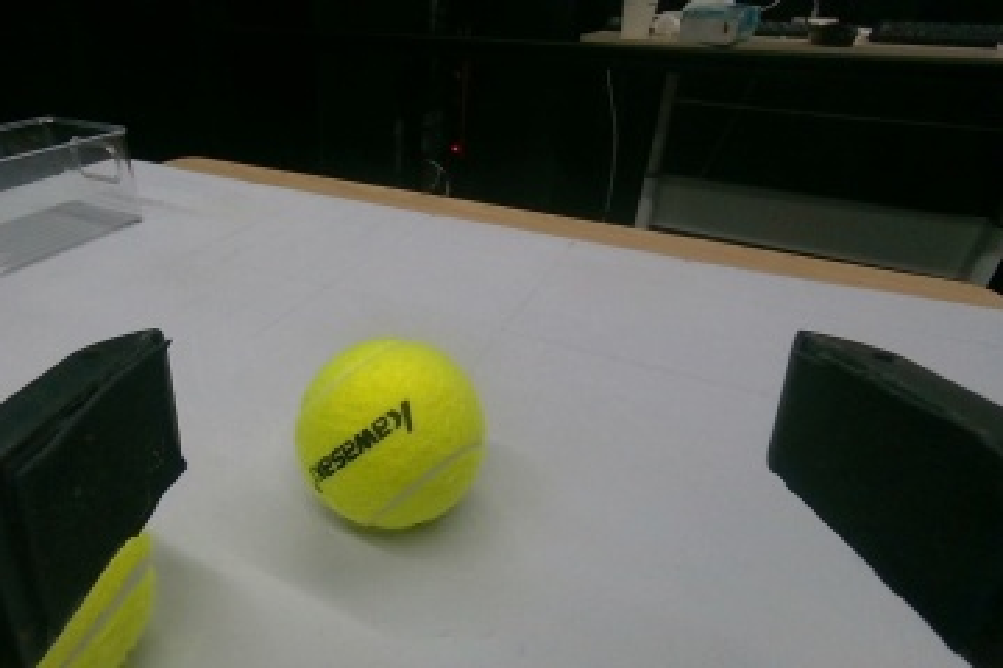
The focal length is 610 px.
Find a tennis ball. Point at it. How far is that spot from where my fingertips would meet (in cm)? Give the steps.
Where the fingertips would meet: at (470, 369), depth ≈ 11.2 cm
Tennis ball: at (391, 421), depth ≈ 18.4 cm
Ahead = object depth - fingertip depth = 18.4 - 11.2 = 7.2 cm
Right of the fingertips ≈ -1.8 cm
Down from the fingertips ≈ 2.0 cm
Total distance = sqrt(ahead^2 + right^2 + down^2) = sqrt(7.2^2 + (-1.8)^2 + 2.0^2) = 7.7 cm
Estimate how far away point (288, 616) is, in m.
0.189
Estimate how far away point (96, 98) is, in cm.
109.0
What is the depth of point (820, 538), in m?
0.216
